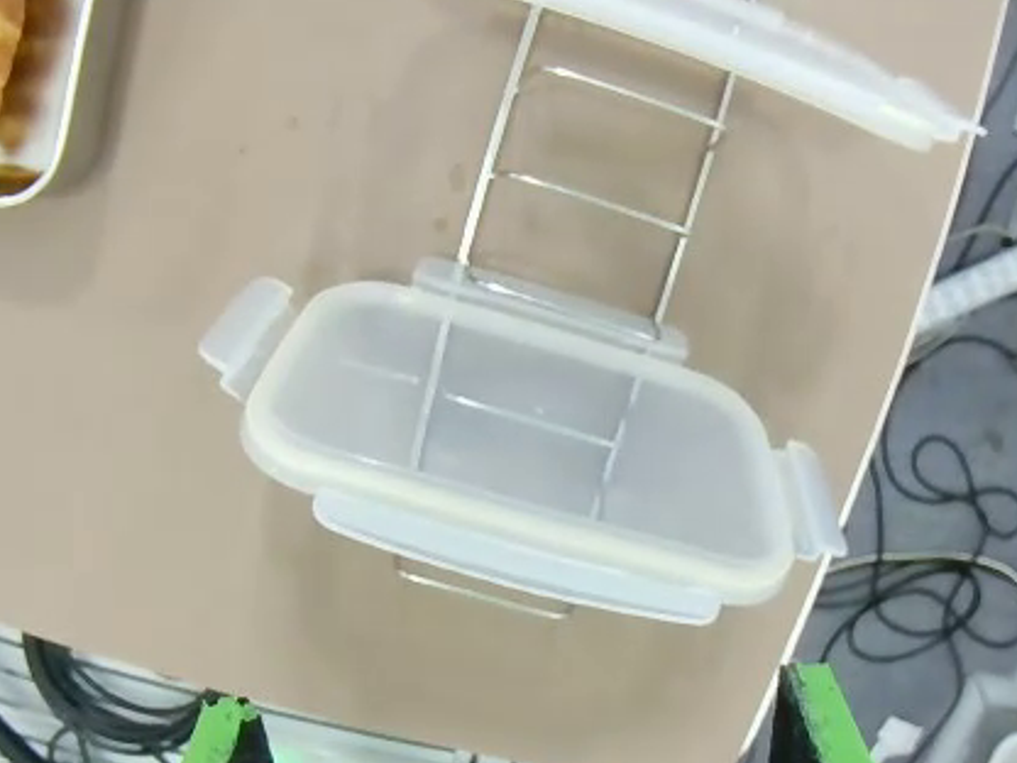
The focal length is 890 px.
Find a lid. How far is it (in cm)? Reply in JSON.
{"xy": [490, 443], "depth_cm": 28.3}
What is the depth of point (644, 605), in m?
0.264
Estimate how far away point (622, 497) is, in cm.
27.9
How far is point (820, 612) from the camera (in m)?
1.452
